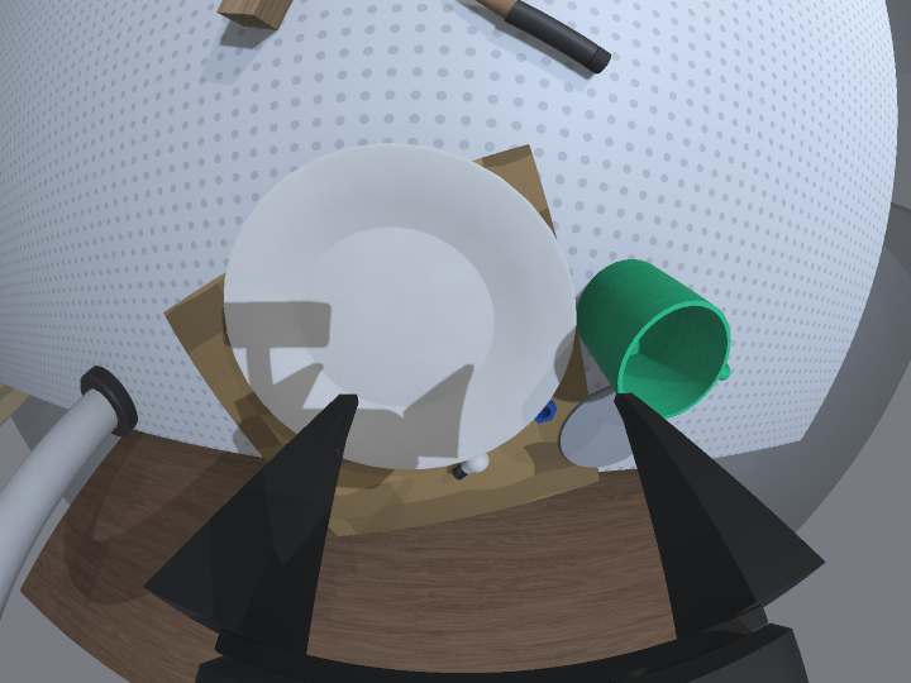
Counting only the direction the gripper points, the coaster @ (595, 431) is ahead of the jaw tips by 113 mm.
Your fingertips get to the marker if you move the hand 39 mm right, 154 mm up and 117 mm forward.
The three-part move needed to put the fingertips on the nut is 60 mm right, 111 mm down and 112 mm forward.
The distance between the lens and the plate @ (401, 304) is 231 mm.
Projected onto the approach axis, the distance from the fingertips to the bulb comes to 93 mm.
